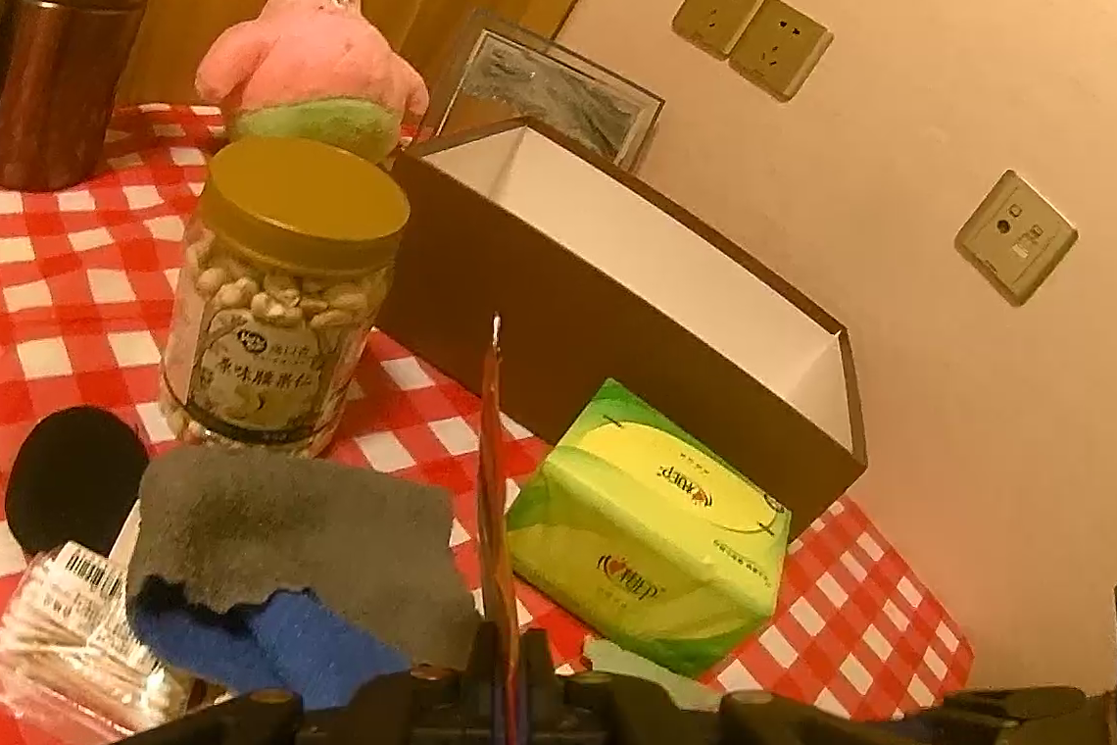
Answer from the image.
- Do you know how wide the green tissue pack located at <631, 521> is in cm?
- 13.0 cm
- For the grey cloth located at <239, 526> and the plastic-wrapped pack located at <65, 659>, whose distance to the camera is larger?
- The grey cloth
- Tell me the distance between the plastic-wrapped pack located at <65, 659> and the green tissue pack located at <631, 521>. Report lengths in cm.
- 24.3 cm
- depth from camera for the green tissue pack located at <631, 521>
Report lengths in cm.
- 32.9 cm
